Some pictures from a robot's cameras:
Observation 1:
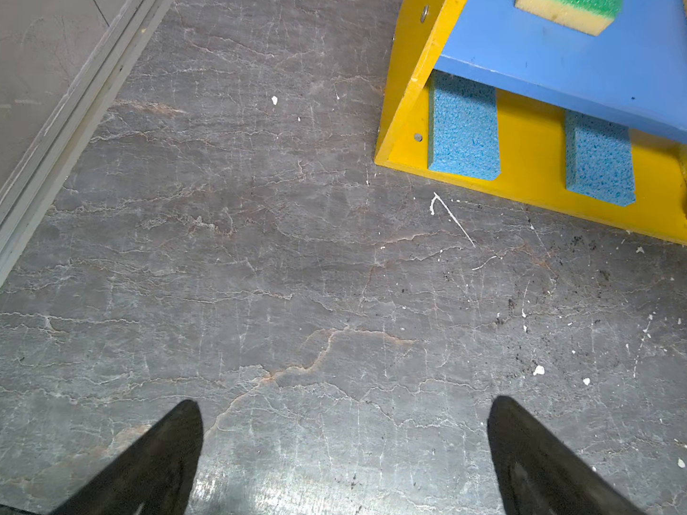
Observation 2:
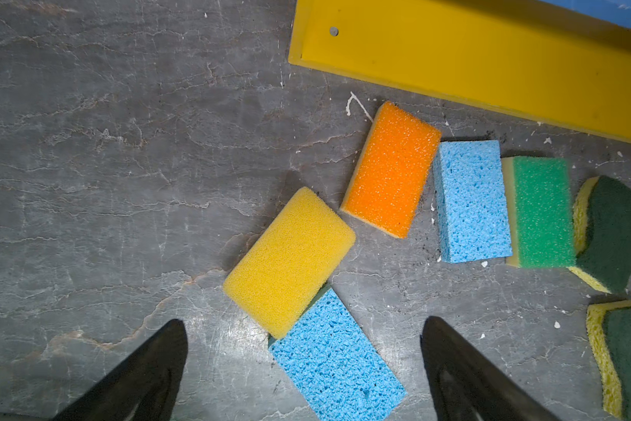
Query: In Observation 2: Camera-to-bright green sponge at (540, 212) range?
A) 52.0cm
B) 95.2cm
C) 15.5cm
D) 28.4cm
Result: D
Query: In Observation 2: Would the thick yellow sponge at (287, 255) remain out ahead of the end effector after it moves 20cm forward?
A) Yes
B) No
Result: B
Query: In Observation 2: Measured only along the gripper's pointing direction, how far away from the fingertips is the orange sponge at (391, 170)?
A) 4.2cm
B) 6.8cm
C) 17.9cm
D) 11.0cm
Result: C
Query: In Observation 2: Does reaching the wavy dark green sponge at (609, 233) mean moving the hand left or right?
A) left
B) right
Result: B
